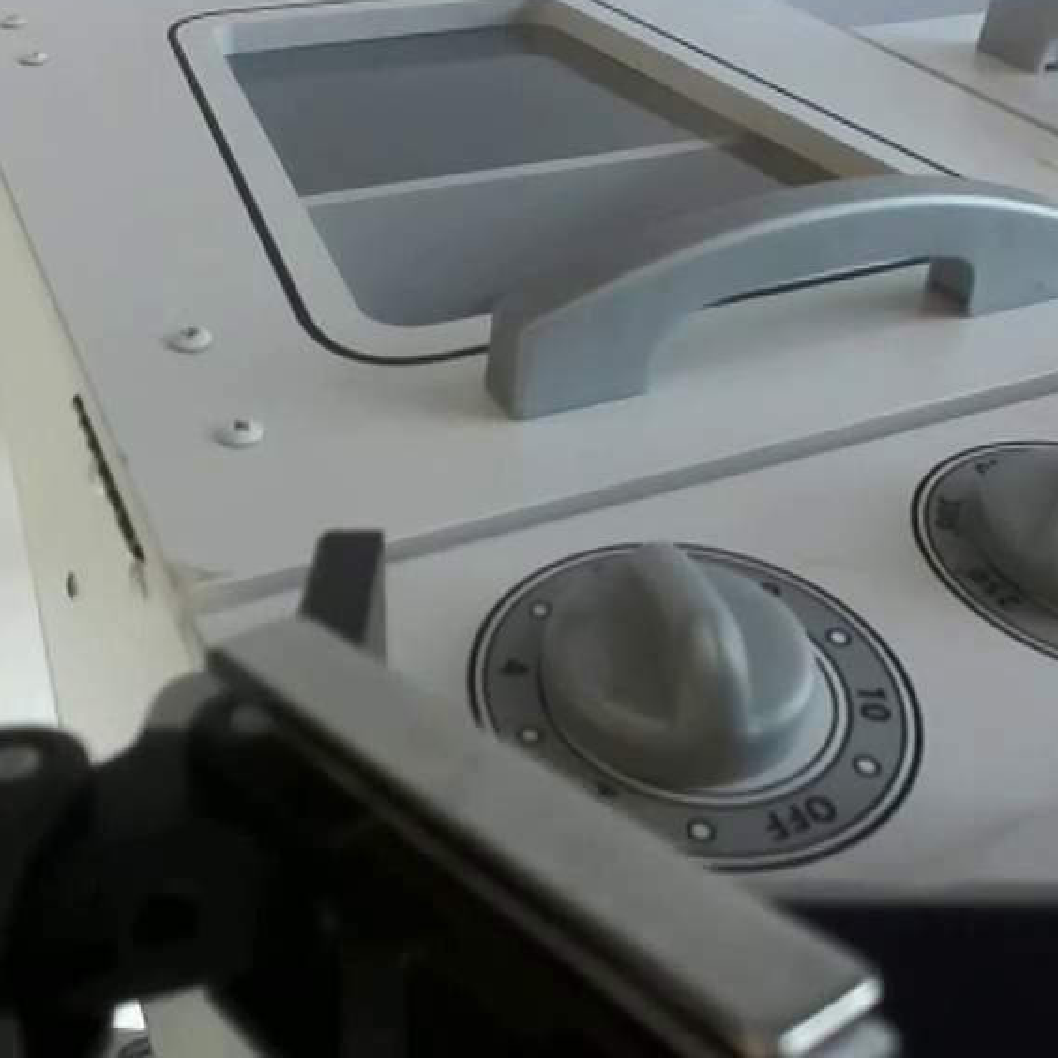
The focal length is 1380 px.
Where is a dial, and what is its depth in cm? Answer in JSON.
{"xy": [681, 670], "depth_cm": 17.0}
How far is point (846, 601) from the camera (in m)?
0.200
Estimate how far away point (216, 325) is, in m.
0.257
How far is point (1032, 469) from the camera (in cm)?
21.8
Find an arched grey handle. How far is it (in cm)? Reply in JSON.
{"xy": [580, 323], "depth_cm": 23.0}
